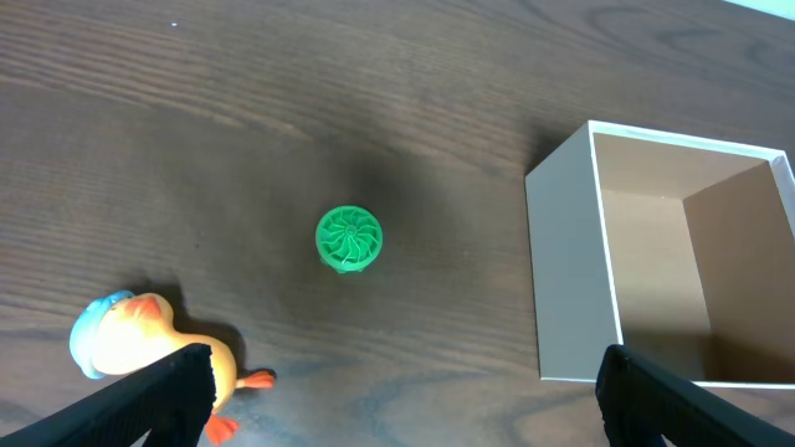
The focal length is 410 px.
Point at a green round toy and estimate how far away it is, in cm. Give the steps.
Location: (349, 235)
Edge pixels: (324, 262), (371, 214)
Span in the image = √((371 − 324)² + (262 − 214)²) = 67 px
Physical span ≈ 5.2 cm
Depth = focal length × physical span ÷ span in the image = 410 × 5.2 ÷ 67 = 31.8 cm
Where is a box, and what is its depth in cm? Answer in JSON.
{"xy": [661, 206], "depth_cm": 41.6}
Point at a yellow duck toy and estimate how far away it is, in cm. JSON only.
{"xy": [122, 337], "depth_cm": 24.3}
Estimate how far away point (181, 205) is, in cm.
32.0
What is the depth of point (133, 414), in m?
0.070
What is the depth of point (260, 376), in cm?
28.2
